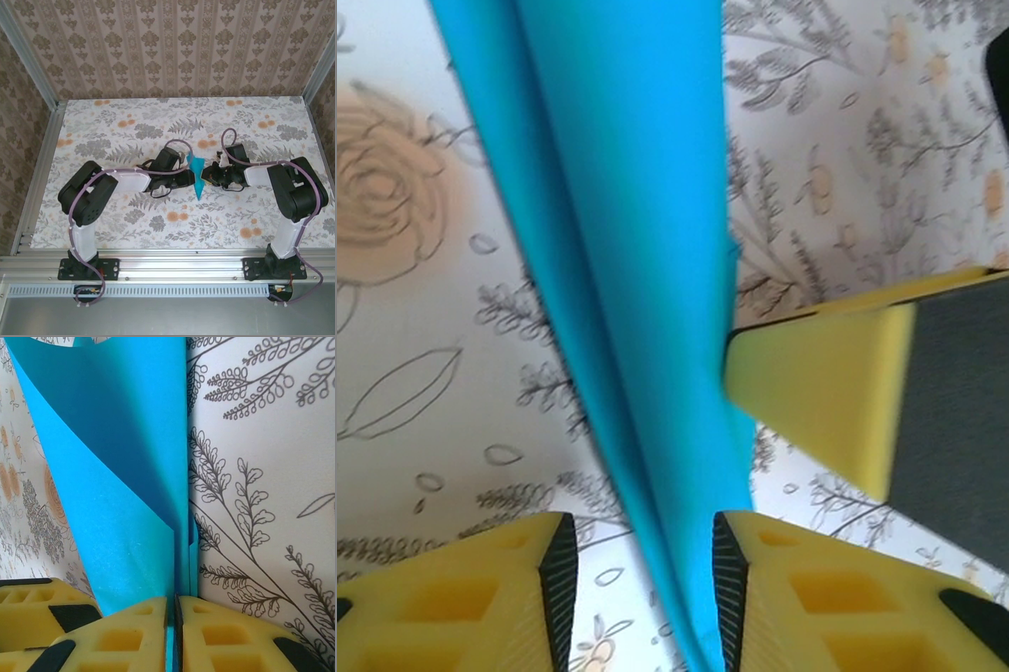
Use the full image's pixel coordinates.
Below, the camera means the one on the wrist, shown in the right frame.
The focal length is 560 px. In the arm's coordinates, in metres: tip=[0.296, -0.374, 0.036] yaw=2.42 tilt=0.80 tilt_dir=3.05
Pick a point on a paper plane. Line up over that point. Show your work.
Paper plane: pixel (616, 274)
Where the gripper would land: (581, 506)
Error right in the image ≈ 0.003 m
Error up in the image ≈ 0.045 m
Image right, in the arm's axes = (cos(yaw), sin(yaw)) = (cos(2.42), sin(2.42)) = (-0.751, 0.661)
Image up, in the arm's axes = (-sin(yaw), cos(yaw)) = (-0.661, -0.751)
Move = error right × image right + error up × image up = 0.003 × (-0.751, 0.661) + 0.045 × (-0.661, -0.751) = (-0.032, -0.032) m
Target = tip + move = (0.296, -0.374) + (-0.032, -0.032) = (0.264, -0.406) m
Distance to move = √((-0.032)² + (-0.032)²) = 0.045 m
Lined up already (within 0.02 m)? 0.045 ≥ 0.02, so no
